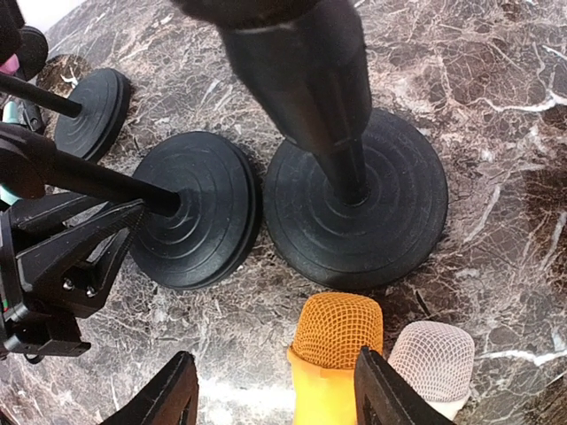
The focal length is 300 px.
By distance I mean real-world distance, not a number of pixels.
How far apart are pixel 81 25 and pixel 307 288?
1.577 ft

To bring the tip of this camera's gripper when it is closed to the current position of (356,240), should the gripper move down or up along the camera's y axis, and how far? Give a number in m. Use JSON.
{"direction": "up", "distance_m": 0.038}

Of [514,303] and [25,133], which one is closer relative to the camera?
[25,133]

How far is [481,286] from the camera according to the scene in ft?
0.47

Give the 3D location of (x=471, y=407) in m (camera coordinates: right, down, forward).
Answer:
(0.120, 0.118, 0.131)

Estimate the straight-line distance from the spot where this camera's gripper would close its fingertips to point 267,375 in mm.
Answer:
98

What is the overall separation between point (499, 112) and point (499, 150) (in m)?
0.03

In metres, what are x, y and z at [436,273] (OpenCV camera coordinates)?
(0.092, 0.034, 0.154)

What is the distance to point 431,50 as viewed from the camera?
0.17 meters

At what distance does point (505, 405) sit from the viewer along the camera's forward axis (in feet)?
0.41

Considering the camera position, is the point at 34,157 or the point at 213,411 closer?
the point at 34,157

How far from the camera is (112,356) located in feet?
0.72

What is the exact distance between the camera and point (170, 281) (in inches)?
7.50

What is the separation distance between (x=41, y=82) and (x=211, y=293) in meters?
0.44

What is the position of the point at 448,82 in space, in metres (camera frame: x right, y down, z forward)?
(0.115, -0.086, 0.166)

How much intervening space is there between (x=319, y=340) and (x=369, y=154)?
0.324ft

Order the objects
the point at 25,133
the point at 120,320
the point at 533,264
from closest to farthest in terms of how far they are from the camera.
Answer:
1. the point at 25,133
2. the point at 533,264
3. the point at 120,320

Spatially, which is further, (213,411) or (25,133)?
(213,411)

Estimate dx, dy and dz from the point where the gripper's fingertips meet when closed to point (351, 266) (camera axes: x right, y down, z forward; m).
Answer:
(0.039, -0.024, 0.060)

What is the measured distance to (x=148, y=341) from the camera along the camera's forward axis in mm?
208

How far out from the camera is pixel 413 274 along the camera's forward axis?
0.520ft

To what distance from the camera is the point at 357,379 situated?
0.10 meters

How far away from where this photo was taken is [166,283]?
192 mm

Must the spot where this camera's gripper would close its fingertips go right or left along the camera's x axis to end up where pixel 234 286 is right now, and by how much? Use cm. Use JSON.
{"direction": "left", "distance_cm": 2.7}

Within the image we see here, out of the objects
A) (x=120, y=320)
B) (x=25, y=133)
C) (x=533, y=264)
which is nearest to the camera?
(x=25, y=133)

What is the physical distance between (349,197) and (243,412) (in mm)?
158

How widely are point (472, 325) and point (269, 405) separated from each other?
136 millimetres
